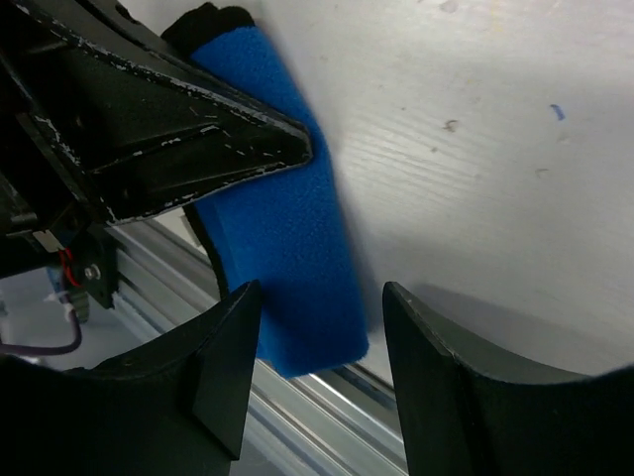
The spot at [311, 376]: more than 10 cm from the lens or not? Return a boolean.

True

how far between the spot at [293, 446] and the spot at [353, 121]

19.5 cm.

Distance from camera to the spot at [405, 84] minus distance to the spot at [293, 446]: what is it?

-10.3 cm.

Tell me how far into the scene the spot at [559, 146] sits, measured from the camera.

11.3 cm.

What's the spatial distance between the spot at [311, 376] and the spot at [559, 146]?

15.7 cm.

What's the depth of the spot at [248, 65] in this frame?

15.1 cm.

